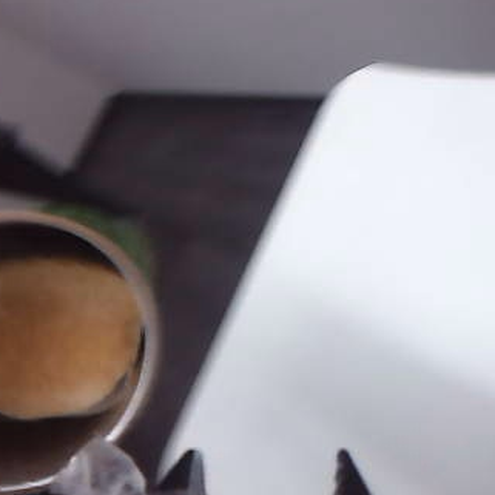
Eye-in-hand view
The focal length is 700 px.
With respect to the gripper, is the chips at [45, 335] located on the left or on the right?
Left.
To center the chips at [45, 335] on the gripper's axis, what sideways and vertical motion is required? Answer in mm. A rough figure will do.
Left by 69 mm; down by 51 mm.
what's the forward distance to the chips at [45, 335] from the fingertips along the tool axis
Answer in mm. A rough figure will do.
76 mm.
